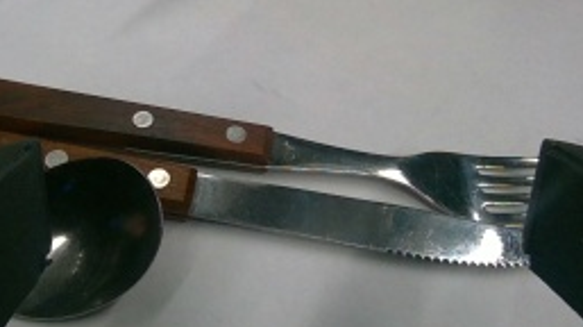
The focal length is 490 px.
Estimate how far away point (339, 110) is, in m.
0.16
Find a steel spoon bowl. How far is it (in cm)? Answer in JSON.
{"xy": [100, 196], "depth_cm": 11.8}
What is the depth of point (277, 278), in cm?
12.6
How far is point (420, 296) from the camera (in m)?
0.13
